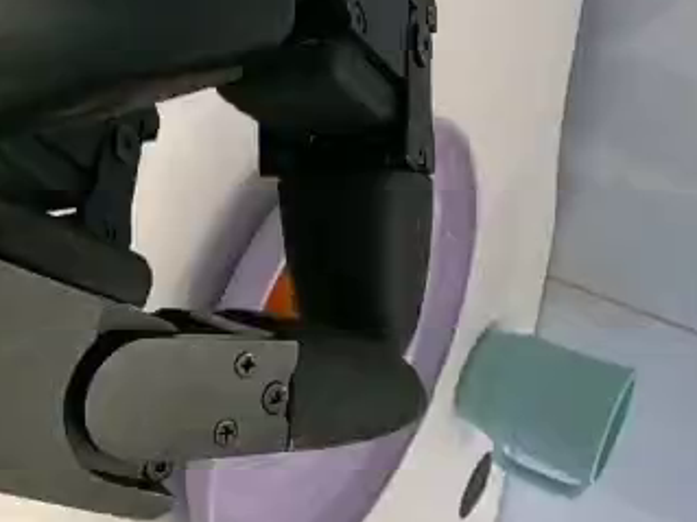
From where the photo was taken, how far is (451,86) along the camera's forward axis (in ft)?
1.28

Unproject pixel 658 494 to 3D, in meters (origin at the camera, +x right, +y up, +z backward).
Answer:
(0.248, -0.189, -0.701)

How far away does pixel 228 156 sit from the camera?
25.7 centimetres

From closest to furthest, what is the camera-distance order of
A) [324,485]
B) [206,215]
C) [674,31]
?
[206,215] < [324,485] < [674,31]

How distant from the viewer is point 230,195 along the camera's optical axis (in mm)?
265

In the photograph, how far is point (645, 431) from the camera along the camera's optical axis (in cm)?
68.1

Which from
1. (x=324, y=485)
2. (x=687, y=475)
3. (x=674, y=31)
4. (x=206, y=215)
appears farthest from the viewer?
(x=687, y=475)

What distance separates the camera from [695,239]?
0.58 meters

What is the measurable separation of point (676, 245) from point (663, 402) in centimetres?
13.5

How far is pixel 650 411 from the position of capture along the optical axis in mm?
671

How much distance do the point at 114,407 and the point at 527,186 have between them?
489mm

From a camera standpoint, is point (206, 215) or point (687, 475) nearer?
point (206, 215)

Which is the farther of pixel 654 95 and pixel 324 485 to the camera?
pixel 654 95

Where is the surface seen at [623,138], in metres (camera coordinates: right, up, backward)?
(0.183, 0.082, -0.583)

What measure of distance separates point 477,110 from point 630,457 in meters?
0.39

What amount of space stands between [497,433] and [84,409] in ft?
1.62

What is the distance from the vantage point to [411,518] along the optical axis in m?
0.57

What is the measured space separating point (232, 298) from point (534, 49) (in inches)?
11.18

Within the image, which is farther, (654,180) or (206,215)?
(654,180)

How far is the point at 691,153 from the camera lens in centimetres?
56.0

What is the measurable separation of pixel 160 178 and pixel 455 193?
0.577ft

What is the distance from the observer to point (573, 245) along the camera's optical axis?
64.8cm

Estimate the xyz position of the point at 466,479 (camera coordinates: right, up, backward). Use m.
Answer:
(0.091, -0.171, -0.675)
